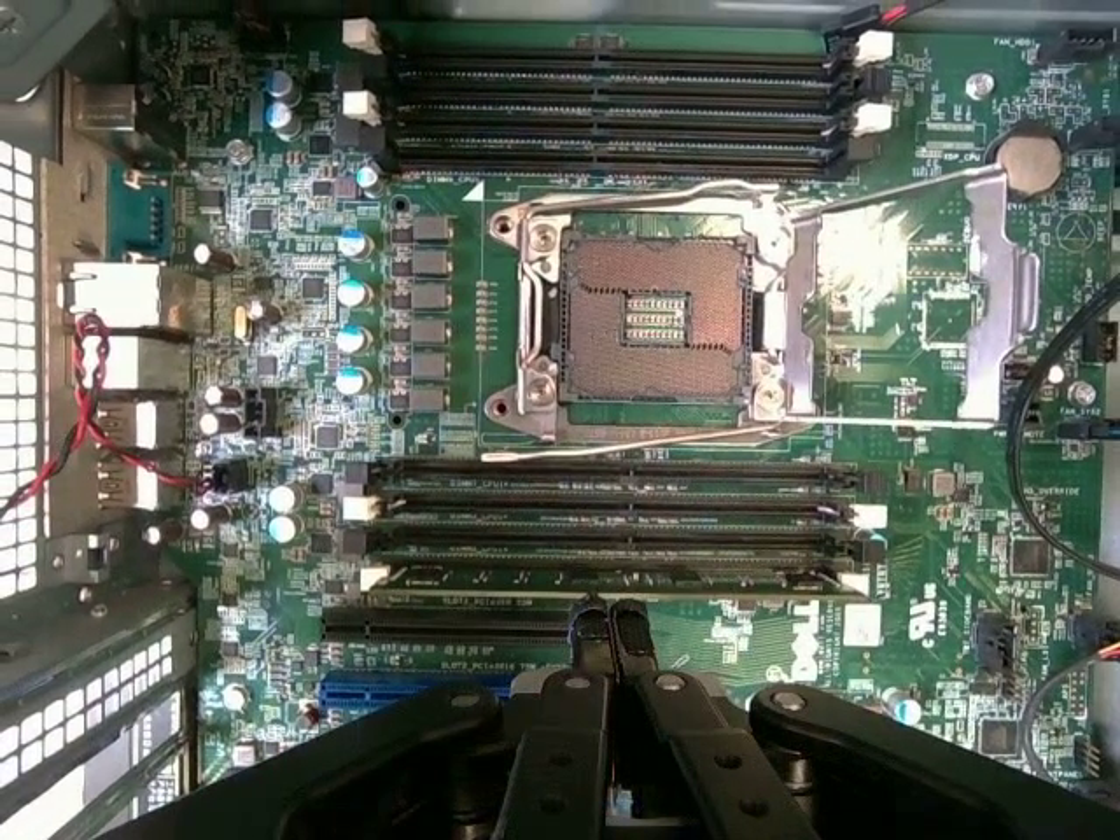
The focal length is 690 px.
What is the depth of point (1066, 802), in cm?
7.6
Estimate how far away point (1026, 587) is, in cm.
21.6
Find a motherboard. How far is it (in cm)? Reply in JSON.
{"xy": [980, 562], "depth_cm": 21.6}
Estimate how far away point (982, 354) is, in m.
0.158
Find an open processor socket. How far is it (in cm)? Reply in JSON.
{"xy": [657, 324], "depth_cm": 21.1}
